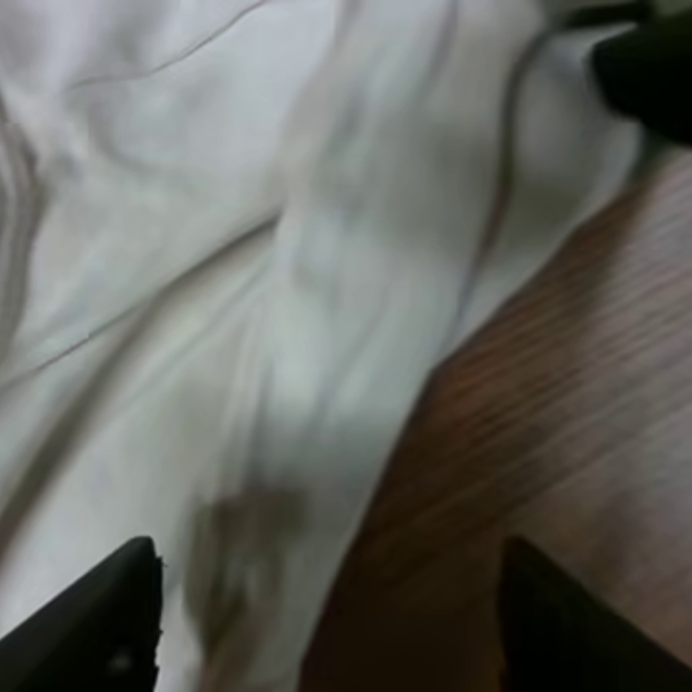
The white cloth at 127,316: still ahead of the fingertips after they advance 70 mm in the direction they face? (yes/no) No
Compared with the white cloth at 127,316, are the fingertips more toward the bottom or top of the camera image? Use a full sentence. The fingertips are nearer the bottom of the camera image than the white cloth at 127,316.
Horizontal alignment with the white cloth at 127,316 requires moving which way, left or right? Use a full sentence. To bring the tool in line with the white cloth at 127,316, nudge it left.
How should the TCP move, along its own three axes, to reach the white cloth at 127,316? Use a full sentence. Measured from the fingertips in the gripper frame, the white cloth at 127,316 lies 38 mm to the left, 27 mm up and 35 mm forward.
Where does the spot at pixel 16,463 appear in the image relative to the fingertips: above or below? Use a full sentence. The spot at pixel 16,463 appears above the fingertips in the image.
